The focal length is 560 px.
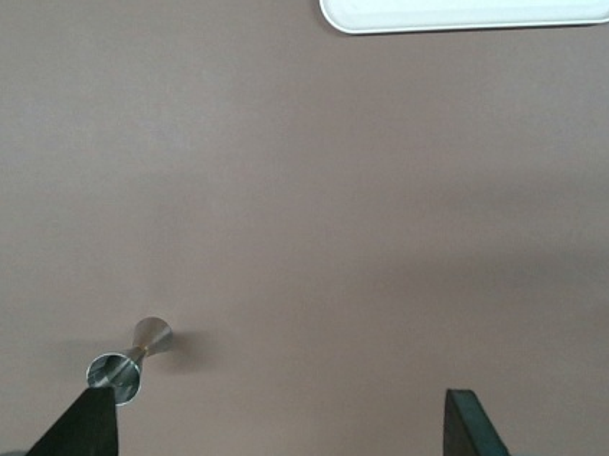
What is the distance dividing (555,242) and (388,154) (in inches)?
7.77

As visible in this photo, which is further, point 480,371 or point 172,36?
point 480,371

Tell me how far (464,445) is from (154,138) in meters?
0.49

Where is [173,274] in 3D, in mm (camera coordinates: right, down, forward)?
(-136, 48, 587)

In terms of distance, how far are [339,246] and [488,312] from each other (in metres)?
0.17

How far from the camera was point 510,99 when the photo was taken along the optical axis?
0.55 meters

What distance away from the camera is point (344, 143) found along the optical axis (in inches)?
22.16

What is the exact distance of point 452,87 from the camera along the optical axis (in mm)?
552

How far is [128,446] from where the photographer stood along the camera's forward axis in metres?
0.62

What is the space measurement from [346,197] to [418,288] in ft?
0.40

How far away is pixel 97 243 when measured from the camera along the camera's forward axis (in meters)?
0.58

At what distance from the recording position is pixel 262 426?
610mm

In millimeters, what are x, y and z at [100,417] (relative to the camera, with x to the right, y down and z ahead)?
(-52, 48, 143)

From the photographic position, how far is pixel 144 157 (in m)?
0.57

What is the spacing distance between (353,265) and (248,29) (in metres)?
0.26

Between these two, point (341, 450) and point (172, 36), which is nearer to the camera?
point (172, 36)

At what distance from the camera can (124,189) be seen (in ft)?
1.89

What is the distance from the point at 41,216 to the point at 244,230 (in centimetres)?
21.1

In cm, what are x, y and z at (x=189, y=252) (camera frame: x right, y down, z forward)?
(-11.9, 2.5, 58.3)

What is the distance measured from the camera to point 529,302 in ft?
1.91
